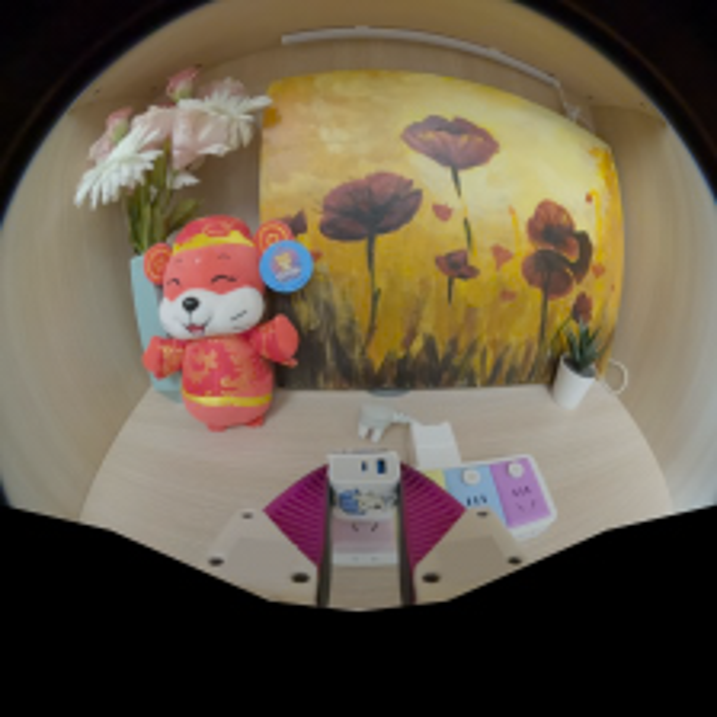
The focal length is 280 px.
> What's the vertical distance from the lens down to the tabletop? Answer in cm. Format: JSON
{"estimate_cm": 22.8}
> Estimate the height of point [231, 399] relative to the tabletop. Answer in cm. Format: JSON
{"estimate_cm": 5.5}
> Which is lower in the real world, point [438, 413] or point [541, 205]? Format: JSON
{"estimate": "point [438, 413]"}
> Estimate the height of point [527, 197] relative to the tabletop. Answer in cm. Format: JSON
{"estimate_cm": 24.0}
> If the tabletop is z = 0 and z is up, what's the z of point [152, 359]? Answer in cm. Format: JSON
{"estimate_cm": 9.9}
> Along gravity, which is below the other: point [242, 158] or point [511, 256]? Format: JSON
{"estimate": "point [511, 256]"}
